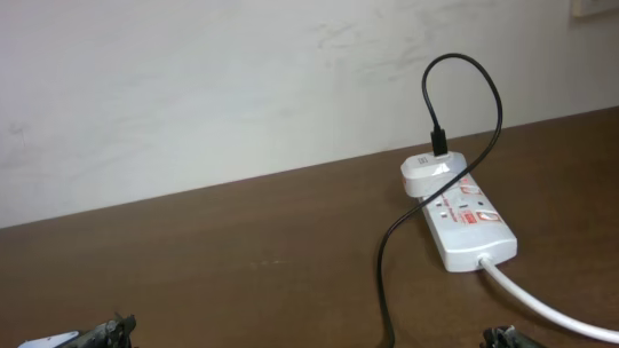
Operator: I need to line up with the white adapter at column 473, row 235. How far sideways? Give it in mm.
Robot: right 148
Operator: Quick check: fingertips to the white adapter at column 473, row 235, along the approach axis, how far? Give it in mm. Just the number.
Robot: 229
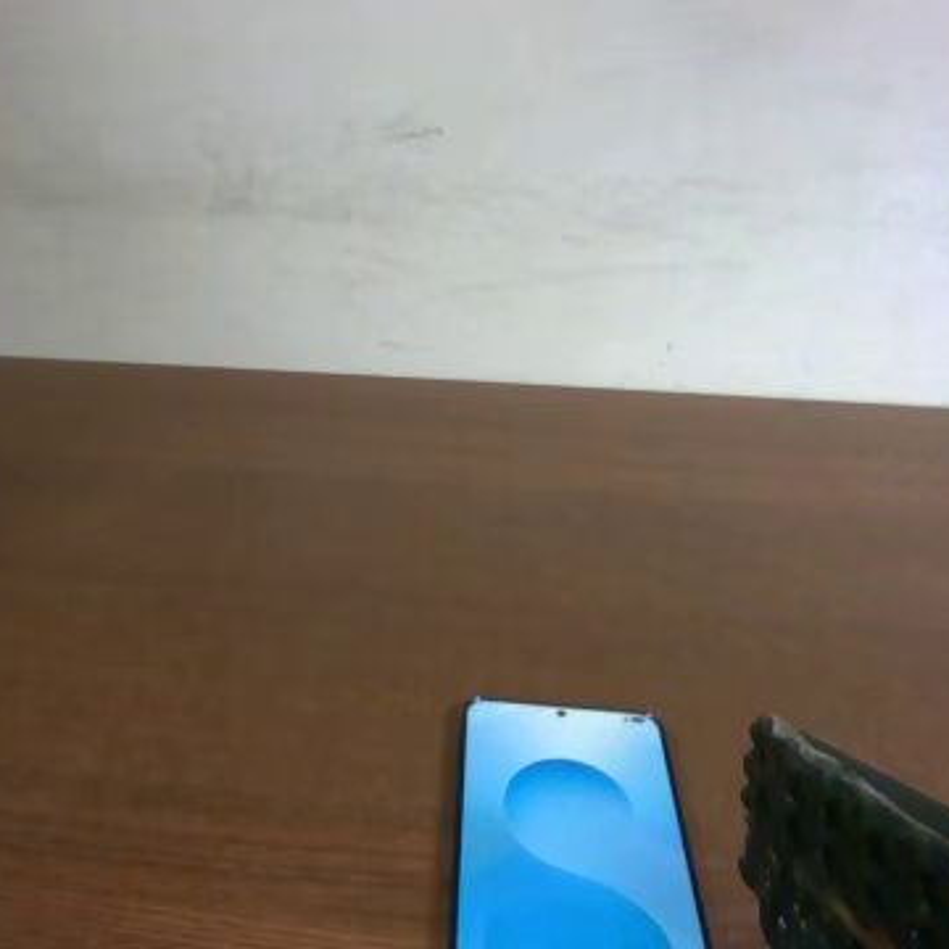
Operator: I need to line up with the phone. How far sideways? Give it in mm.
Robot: right 71
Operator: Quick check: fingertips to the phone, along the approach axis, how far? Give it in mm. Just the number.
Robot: 115
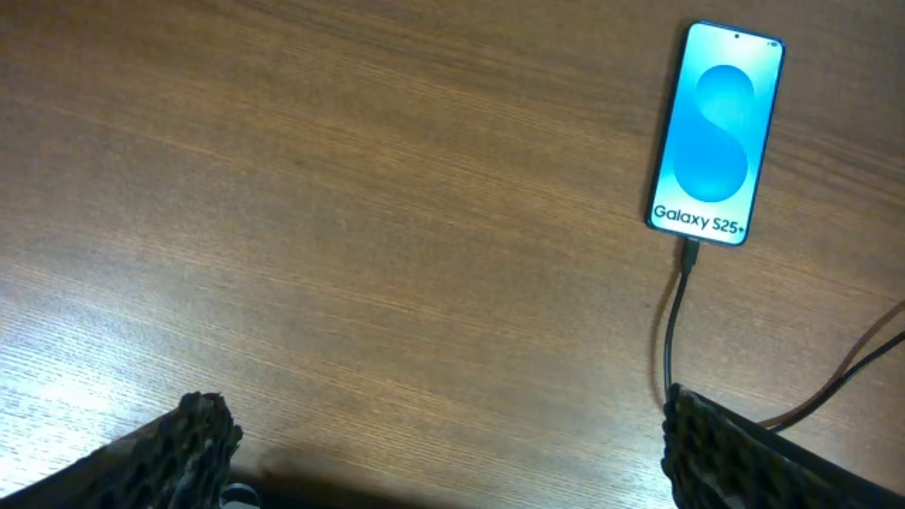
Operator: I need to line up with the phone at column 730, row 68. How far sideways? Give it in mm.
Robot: right 204
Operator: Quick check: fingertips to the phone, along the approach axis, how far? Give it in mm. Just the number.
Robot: 292
